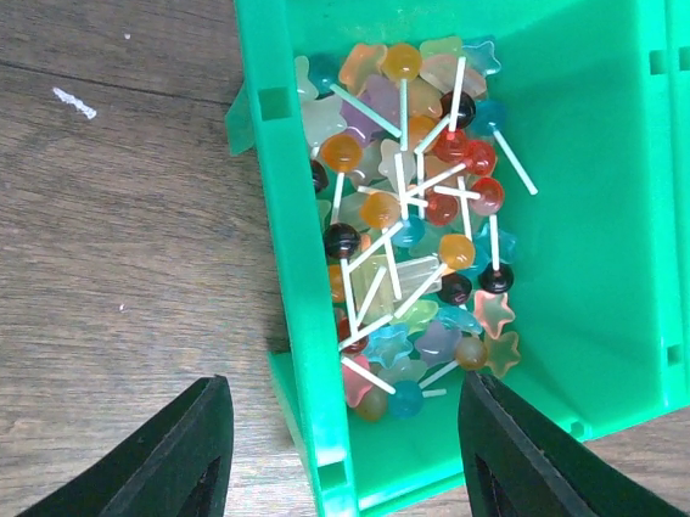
Relative to the hand, does the green bin at pixel [583, 175] fall on the left or right?
right

remaining fingertip advance to the green bin at pixel [583, 175]? Use m. Digits only.
0.082

